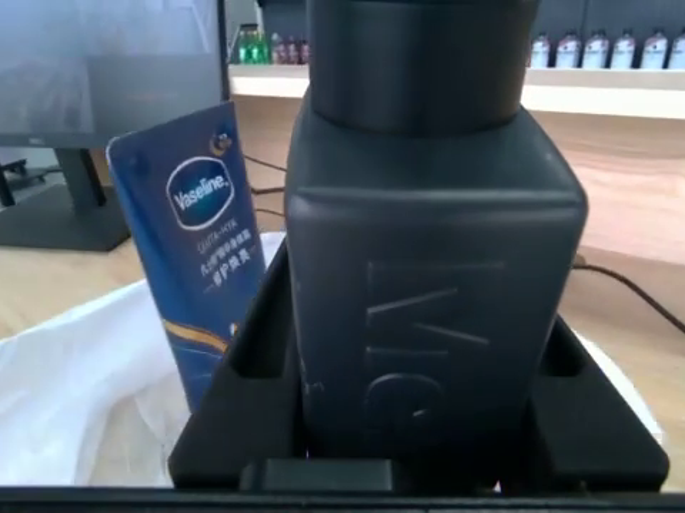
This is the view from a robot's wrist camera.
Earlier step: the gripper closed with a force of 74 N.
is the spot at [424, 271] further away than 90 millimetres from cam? Nope
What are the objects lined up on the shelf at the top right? They are a row of bottles with dark caps.
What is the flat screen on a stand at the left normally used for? Displaying a computer's output
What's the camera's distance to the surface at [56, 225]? The camera is 581 millimetres from the surface at [56, 225].
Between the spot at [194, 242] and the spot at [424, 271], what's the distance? roughly 148 millimetres
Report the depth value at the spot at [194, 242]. Roughly 188 millimetres.
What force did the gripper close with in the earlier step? 74 N
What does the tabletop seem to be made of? Light-coloured wood
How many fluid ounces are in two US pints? Two US pints contain 32 US fluid ounces.
